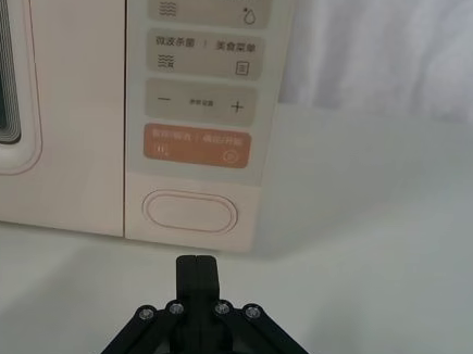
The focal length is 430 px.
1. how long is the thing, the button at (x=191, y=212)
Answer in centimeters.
6 centimeters
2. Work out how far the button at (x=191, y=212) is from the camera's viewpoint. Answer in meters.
0.25 meters
